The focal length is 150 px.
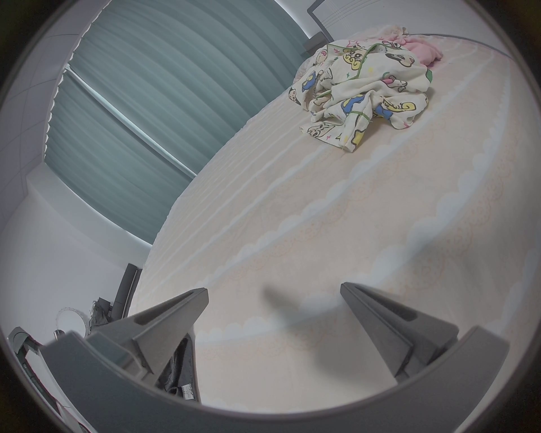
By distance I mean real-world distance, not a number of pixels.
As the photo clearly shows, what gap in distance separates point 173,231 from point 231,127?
1157mm

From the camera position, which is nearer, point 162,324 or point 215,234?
point 162,324

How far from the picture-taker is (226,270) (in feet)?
0.57

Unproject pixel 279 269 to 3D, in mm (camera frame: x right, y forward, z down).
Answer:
(8, 126, 47)

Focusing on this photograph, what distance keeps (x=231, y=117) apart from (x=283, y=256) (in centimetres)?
148.9

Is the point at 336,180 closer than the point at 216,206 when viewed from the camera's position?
Yes

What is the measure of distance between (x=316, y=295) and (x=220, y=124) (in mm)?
1546

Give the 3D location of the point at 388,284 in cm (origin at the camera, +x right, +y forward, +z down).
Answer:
(7.0, 6.6, 4.0)

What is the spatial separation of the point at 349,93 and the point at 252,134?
0.46m

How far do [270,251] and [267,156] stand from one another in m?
0.21

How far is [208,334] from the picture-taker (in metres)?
0.13

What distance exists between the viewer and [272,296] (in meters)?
0.12

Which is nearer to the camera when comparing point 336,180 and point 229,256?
point 336,180

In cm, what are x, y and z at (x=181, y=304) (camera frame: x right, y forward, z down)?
(-4.7, 6.3, 4.6)

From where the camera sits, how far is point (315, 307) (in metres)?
0.09

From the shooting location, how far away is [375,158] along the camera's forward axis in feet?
0.38

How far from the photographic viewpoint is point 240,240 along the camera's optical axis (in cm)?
18.8

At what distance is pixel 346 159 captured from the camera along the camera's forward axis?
0.14 meters

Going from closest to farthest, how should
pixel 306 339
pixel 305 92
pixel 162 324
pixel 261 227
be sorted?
pixel 162 324, pixel 306 339, pixel 261 227, pixel 305 92

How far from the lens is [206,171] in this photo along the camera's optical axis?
0.84m

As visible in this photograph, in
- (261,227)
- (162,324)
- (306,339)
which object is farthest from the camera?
(261,227)

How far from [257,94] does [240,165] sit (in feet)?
4.01

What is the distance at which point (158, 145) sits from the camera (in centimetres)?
118.1
